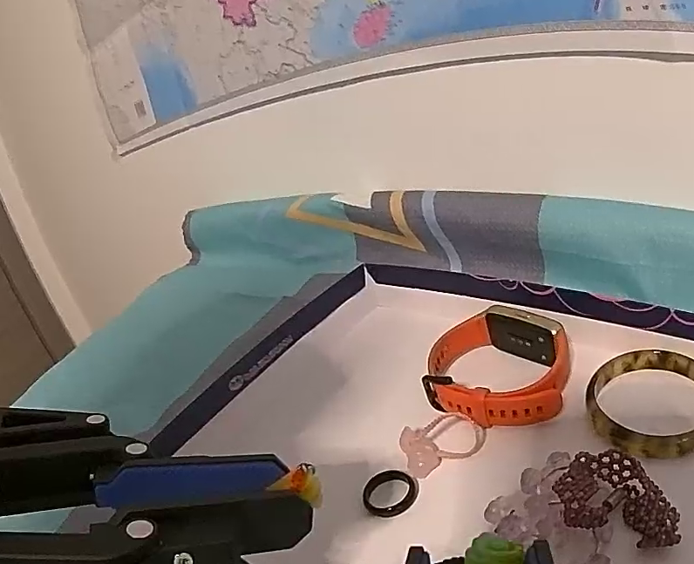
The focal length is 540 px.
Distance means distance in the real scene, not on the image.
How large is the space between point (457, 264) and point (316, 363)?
13.9cm

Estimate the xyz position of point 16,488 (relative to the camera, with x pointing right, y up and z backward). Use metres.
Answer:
(-0.107, -0.053, -0.135)

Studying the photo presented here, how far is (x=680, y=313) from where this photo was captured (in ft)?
0.67

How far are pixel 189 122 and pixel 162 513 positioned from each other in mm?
524

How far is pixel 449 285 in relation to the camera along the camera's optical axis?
0.30 metres

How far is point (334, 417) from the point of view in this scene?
0.852 ft

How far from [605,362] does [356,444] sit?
0.396ft

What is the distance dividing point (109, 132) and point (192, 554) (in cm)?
74.1

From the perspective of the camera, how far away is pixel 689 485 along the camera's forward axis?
156 mm

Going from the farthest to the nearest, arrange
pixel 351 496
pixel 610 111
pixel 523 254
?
pixel 523 254
pixel 610 111
pixel 351 496

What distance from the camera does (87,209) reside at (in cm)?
92.9

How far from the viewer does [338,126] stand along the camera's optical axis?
0.43 m

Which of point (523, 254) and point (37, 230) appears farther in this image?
point (37, 230)

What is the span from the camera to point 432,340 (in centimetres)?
28.9

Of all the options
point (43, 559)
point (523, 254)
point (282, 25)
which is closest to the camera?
point (43, 559)

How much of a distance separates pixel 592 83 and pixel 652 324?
0.496 ft

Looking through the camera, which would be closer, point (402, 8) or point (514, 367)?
point (514, 367)

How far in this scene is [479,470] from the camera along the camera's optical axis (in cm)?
20.0

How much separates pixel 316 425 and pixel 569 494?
0.14 m

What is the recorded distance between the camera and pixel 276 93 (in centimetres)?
45.7

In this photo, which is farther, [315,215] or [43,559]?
[315,215]

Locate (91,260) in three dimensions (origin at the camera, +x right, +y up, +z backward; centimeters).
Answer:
(-54.9, 7.9, -105.9)

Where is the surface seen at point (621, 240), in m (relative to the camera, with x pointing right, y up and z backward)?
(0.156, 0.031, -0.284)
